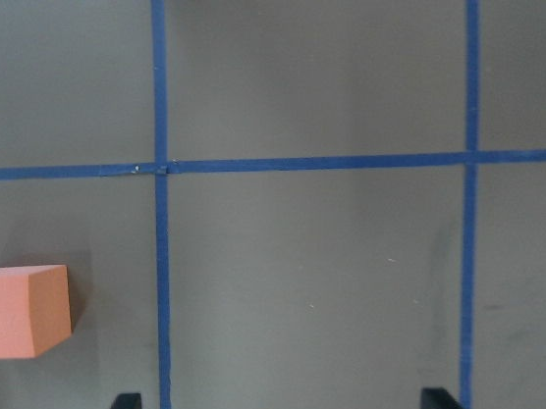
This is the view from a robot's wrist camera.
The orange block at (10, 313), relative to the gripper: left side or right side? left
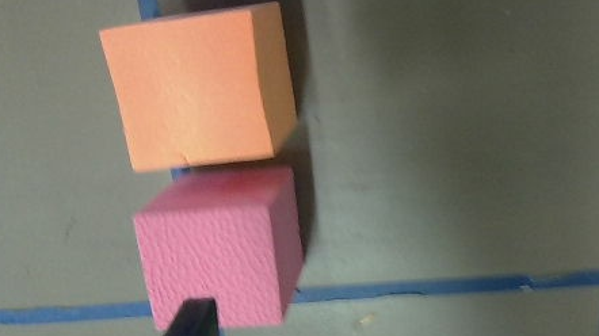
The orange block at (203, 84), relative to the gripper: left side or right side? left
